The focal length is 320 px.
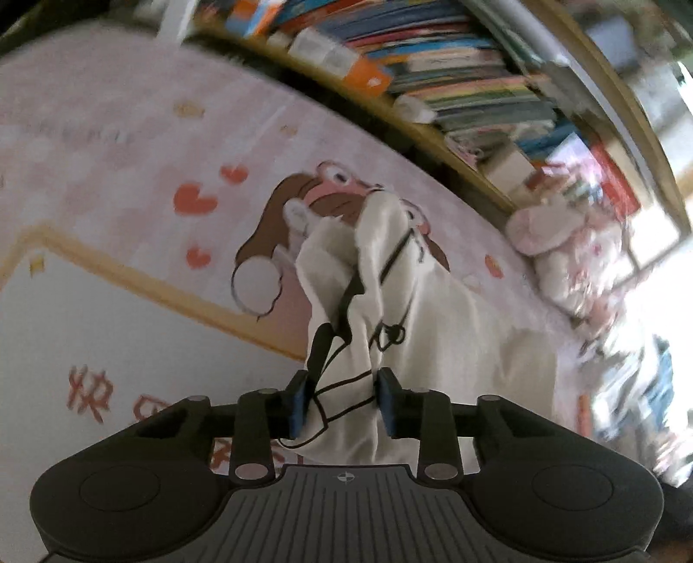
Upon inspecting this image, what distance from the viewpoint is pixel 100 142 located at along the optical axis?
0.608 ft

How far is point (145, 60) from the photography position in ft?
0.849

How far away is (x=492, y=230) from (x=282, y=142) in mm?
341

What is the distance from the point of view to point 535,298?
0.441 meters

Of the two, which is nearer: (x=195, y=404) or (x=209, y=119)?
(x=195, y=404)

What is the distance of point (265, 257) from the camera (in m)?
0.222

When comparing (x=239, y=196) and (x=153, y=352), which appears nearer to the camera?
(x=153, y=352)

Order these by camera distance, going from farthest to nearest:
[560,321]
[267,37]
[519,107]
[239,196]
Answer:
1. [560,321]
2. [519,107]
3. [267,37]
4. [239,196]

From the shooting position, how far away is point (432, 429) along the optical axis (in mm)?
76

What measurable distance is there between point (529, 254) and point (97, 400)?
21.86 inches

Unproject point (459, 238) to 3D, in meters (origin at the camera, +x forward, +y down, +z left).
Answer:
(0.388, -0.076, -0.141)

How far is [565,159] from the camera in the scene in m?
0.423

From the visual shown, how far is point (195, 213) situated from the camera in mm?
208

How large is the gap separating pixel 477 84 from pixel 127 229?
0.498m

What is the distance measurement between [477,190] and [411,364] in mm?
433

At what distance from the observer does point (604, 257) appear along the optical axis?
40.1 centimetres

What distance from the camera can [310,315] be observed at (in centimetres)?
21.9

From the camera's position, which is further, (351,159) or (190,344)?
(351,159)

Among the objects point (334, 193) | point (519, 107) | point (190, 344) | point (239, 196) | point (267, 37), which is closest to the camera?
point (190, 344)

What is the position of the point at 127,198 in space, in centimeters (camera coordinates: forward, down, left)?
(18.2, -7.1, 15.5)

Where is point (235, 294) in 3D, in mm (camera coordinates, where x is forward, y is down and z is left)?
(197, -3, 71)

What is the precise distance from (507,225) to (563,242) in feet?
0.324

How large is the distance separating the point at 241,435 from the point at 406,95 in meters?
0.477
